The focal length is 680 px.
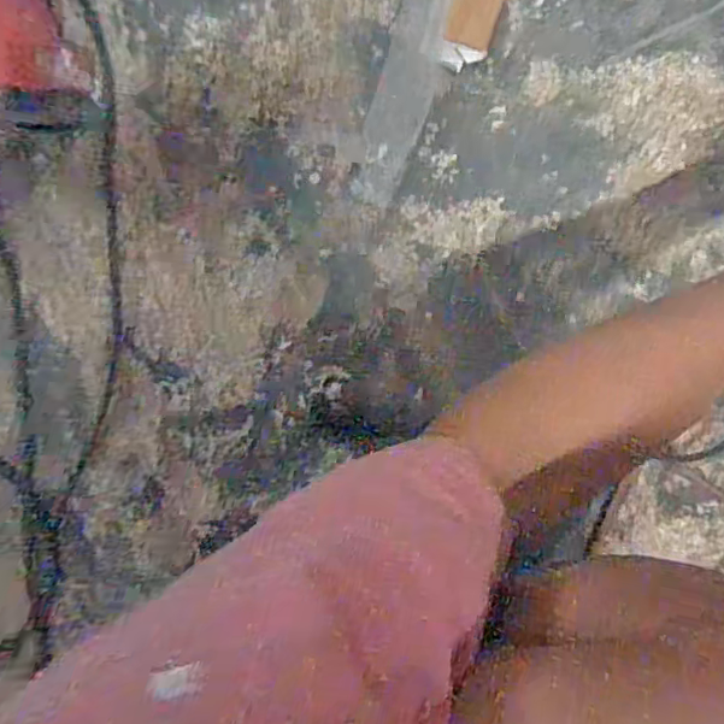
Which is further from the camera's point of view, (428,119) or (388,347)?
(388,347)

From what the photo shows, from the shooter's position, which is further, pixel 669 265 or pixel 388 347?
pixel 388 347

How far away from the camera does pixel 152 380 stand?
62.6 cm

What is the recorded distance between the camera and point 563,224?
0.51 m

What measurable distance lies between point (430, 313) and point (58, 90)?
0.32 m

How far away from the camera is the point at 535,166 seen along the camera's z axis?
1.643 ft

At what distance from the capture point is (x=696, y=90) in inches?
17.43

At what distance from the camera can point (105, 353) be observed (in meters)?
0.62

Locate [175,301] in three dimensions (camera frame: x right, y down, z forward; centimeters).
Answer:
(-14.1, -5.6, 59.3)

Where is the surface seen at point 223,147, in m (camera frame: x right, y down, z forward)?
(-0.103, -0.171, 0.545)

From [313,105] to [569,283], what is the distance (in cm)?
24.5

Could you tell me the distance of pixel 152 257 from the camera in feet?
1.91

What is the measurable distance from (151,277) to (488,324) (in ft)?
0.89

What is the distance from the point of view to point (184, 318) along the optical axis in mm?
597

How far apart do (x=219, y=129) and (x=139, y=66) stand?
0.238ft

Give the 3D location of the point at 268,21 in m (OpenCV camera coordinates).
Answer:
(-0.070, -0.263, 0.511)

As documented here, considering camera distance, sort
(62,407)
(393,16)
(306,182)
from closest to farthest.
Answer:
(393,16), (306,182), (62,407)

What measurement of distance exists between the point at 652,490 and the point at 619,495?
2.8cm

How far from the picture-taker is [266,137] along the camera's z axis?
53.6 cm

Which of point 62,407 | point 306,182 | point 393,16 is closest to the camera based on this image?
point 393,16

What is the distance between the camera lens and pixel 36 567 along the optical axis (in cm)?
69.8

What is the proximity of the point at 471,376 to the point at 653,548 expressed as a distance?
8.43 inches
